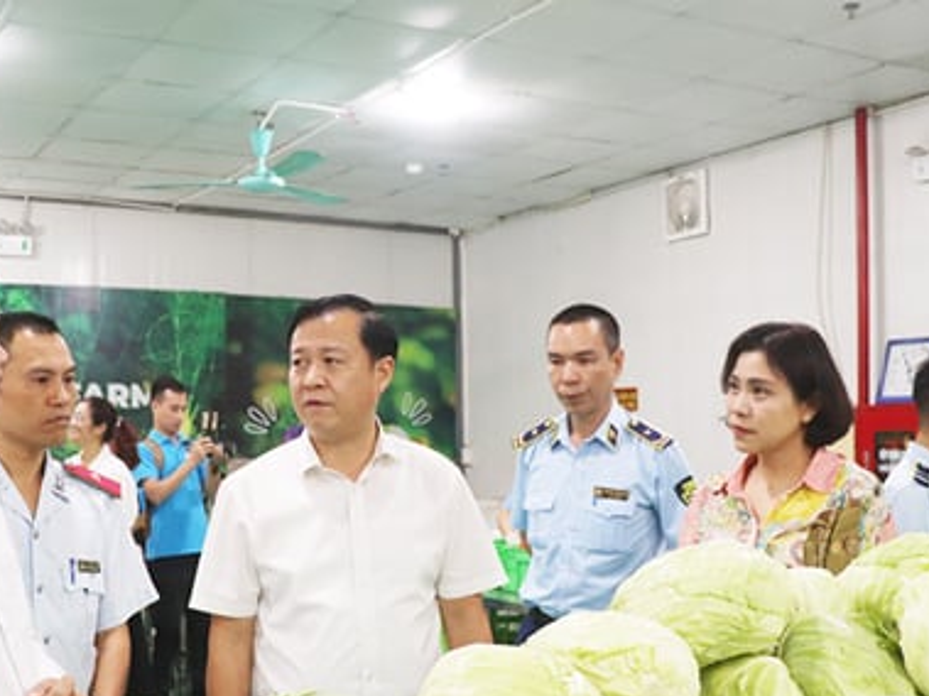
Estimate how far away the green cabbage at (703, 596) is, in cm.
141.4
